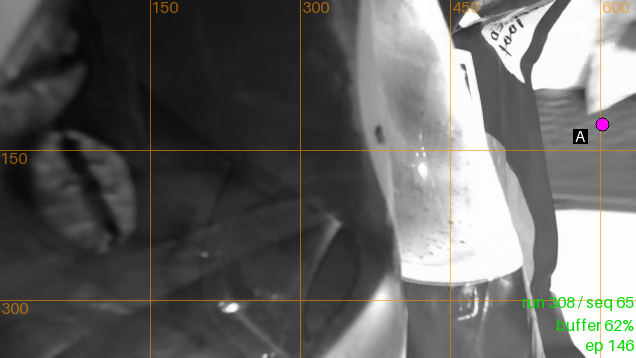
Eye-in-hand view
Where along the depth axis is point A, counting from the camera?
423 mm
